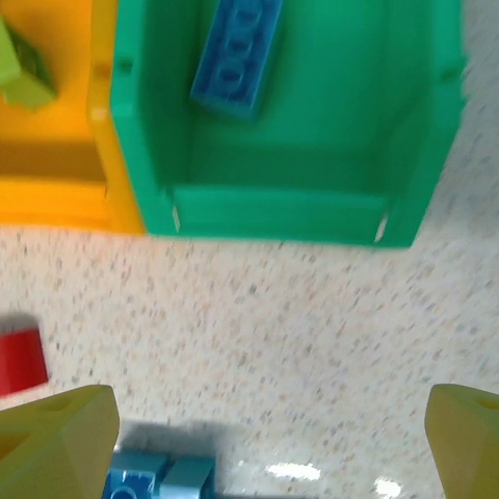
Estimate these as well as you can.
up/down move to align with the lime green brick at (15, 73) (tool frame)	up 6.4 cm
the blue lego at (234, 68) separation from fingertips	16.4 cm
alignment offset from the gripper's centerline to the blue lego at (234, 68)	left 1.7 cm, up 6.6 cm
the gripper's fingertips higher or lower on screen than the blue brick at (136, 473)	higher
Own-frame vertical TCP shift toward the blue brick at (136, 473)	down
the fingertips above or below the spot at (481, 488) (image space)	above
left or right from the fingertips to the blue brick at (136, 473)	left
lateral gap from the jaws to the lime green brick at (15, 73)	left 12.5 cm
